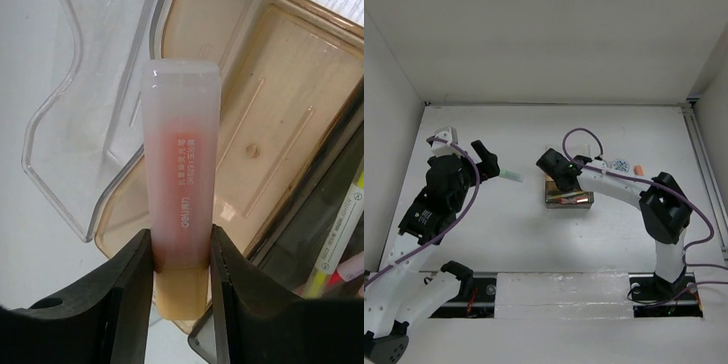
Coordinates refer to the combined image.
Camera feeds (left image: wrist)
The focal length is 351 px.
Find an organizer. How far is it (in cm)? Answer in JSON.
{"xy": [301, 90], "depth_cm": 18.0}
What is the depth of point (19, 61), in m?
0.31
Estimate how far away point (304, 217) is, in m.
0.19
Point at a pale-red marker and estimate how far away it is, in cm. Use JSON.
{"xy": [180, 134], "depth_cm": 10.9}
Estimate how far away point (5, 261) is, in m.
0.45
